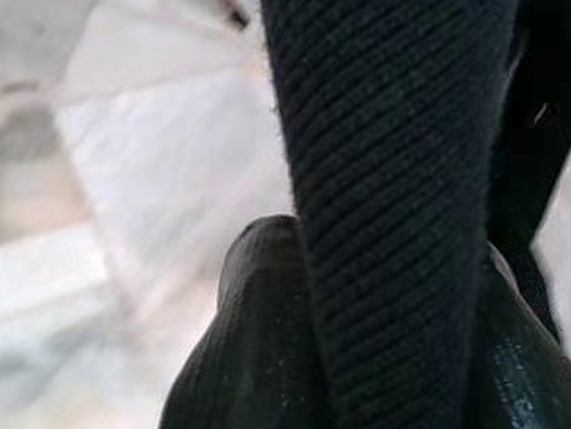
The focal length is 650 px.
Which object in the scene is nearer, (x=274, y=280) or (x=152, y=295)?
(x=274, y=280)

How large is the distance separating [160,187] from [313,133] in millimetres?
981

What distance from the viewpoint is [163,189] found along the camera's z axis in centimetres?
101.7

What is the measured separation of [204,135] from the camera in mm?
1043

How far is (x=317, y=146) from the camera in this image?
2.26 inches

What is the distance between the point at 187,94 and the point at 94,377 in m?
0.469

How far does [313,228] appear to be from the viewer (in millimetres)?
58

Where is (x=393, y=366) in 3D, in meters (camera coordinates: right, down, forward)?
(0.009, 0.013, 0.056)

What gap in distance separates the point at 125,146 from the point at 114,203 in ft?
0.329

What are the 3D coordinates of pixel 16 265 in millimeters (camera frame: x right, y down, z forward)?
(-410, 77, 1004)

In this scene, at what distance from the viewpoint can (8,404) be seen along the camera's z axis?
3.044 feet

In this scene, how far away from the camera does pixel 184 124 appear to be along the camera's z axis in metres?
1.056

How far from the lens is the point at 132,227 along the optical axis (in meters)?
1.000

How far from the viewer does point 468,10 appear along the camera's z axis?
54 mm

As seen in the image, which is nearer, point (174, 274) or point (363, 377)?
point (363, 377)

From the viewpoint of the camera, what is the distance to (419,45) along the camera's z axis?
0.178 feet

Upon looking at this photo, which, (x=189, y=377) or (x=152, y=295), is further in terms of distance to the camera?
(x=152, y=295)

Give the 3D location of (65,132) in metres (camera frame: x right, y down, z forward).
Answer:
(-0.364, -0.137, 1.084)

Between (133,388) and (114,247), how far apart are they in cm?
21.4

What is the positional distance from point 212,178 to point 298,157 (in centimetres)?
96.1

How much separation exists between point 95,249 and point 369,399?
3.231 feet
